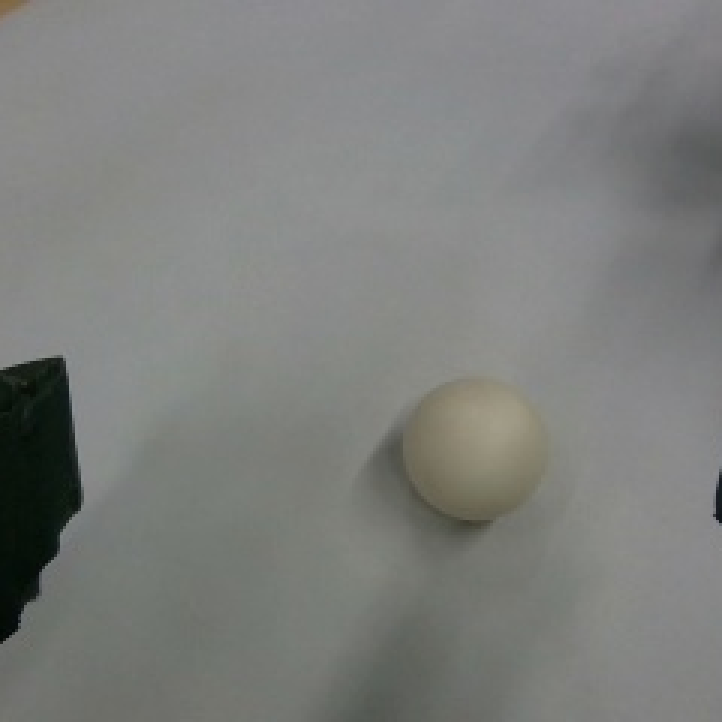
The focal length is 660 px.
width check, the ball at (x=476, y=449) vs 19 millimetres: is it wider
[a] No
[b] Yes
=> b
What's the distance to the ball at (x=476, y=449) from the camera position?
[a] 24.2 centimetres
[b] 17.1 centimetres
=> b
